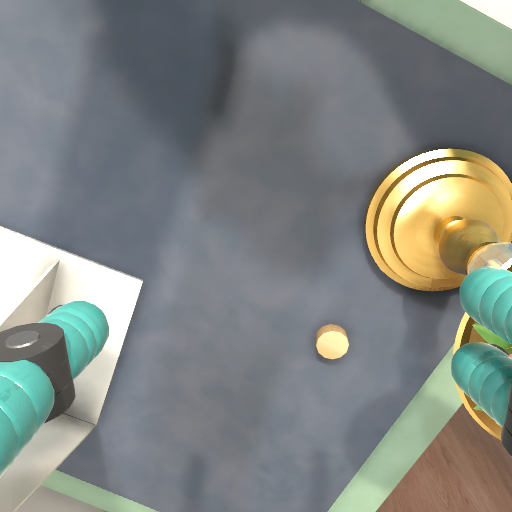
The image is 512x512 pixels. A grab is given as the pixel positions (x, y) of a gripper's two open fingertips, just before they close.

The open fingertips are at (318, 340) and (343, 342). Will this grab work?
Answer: No

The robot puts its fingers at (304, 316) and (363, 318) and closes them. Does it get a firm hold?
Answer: No

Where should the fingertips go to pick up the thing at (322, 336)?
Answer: [[305, 343], [358, 334]]

